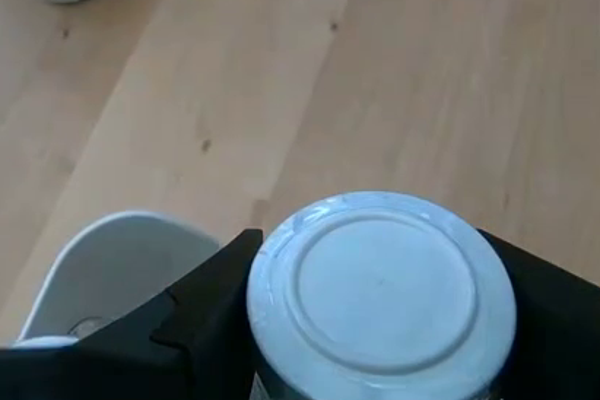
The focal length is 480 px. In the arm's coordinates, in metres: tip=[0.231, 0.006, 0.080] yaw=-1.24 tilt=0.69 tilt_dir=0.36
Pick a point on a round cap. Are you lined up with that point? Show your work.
Round cap: at (380, 291)
Going straight down, the gripper lands at: (359, 258)
Offset right in the image ≈ 0.000 m
Offset up in the image ≈ -0.012 m
Image right, in the arm's axes = (cos(yaw), sin(yaw)) = (cos(-1.24), sin(-1.24)) = (0.325, -0.946)
Image up, in the arm's axes = (-sin(yaw), cos(yaw)) = (0.946, 0.325)
Move = offset right · image right + offset up · image up = 0.000 · (0.325, -0.946) + (-0.012) · (0.946, 0.325) = (-0.011, -0.004) m
Goal = tip + move = (0.231, 0.006) + (-0.011, -0.004) = (0.220, 0.002) m
Length of the move = √((-0.011)² + (-0.004)²) = 0.012 m
Lined up (within 0.02 m)? 0.012 < 0.02, so yes
